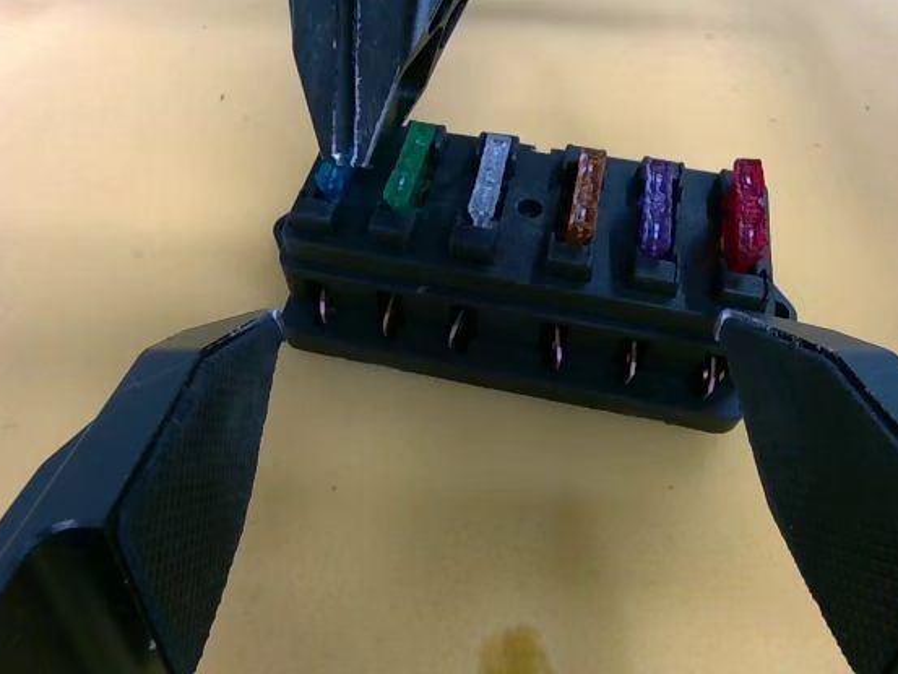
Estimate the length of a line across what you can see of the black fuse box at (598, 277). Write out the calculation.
Real size ≈ 9.9 cm
Edges: (286, 215), (792, 316)
Size in the image = √((792 - 286)² + (316 - 215)²) = 516 px
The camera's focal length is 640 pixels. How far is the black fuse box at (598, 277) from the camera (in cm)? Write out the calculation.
Distance from the camera = focal length · real size / size in the image = 640 · 9.9 / 516 = 12.3 cm
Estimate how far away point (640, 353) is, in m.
0.12
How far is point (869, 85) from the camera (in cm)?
18.7
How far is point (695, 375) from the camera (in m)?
0.12
